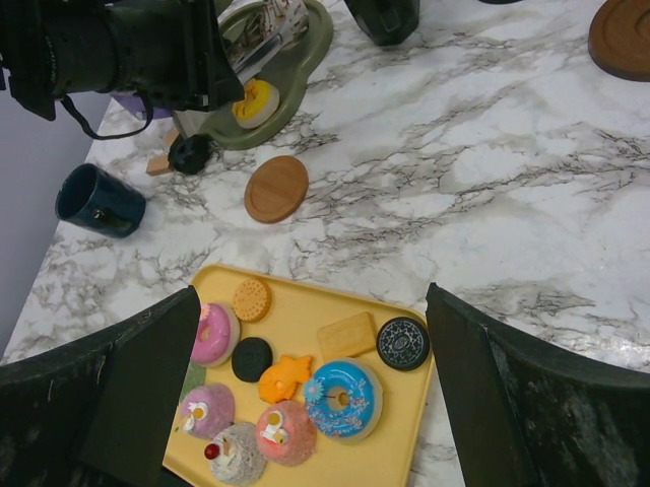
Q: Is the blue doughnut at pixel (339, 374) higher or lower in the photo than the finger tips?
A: lower
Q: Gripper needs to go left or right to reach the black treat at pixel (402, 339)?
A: right
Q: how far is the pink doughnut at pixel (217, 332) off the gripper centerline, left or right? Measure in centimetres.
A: 10.8 centimetres left
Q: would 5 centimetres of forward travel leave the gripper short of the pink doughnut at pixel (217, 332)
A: yep
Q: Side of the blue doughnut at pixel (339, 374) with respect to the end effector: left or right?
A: right
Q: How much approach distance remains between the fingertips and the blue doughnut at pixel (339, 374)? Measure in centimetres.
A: 5.4 centimetres
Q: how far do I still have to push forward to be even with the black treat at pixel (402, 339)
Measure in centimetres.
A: 7.8 centimetres
